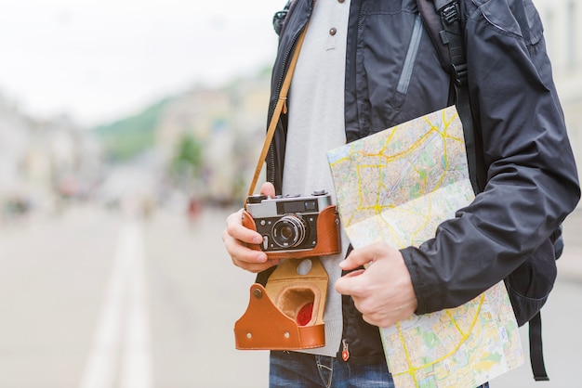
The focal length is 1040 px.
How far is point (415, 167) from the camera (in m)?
1.400
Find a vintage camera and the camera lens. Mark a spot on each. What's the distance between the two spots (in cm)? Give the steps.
Vintage camera: at (295, 225), depth ≈ 149.6 cm
Camera lens: at (289, 231), depth ≈ 151.0 cm
Offset across the image ≈ 1.3 cm
Depth offset = 151.0 − 149.6 = 1.4 cm
Straight-line distance = √(offset across the image² + depth offset²) = √(1.3² + 1.4²) = 1.9 cm
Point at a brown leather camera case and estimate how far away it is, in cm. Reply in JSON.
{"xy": [284, 309], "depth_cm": 154.2}
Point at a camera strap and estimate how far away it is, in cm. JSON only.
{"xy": [278, 110], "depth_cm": 162.7}
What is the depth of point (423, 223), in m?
1.381
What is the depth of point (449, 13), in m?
1.422
